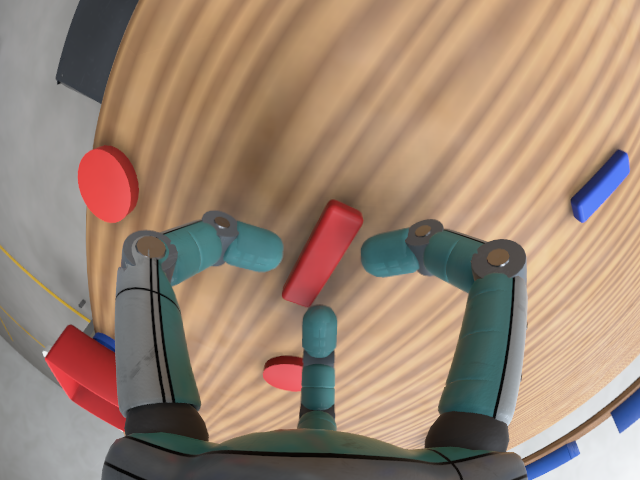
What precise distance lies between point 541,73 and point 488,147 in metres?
0.053

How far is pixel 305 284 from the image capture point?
0.453ft

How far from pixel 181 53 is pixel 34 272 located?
2.425 metres

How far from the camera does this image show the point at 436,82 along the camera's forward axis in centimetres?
9.5

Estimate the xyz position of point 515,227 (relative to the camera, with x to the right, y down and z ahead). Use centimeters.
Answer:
(11.3, -0.7, 12.9)

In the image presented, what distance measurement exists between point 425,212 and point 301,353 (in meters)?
0.131

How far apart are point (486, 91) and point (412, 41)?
1.60 inches

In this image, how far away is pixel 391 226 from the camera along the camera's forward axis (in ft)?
0.432

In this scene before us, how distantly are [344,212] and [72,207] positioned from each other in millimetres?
1523

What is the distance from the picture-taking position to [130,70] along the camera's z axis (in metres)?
0.091

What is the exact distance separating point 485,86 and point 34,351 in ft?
16.302

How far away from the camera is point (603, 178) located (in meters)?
0.098

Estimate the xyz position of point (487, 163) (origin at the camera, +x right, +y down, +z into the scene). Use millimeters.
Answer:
(82, -37, 112)

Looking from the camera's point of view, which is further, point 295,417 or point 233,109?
point 295,417

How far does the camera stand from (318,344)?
0.423ft

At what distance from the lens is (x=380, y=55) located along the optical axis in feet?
0.299

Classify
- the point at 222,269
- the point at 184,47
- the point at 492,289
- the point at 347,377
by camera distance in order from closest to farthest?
the point at 492,289, the point at 184,47, the point at 222,269, the point at 347,377

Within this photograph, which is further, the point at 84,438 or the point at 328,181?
the point at 84,438

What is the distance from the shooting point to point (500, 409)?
38 millimetres

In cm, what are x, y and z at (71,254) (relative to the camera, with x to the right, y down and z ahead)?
(-144.9, 8.5, 112.0)

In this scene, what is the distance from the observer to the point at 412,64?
0.302 ft

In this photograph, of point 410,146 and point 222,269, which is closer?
point 410,146

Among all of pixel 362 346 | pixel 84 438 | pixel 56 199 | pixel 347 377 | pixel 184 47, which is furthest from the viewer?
pixel 84 438
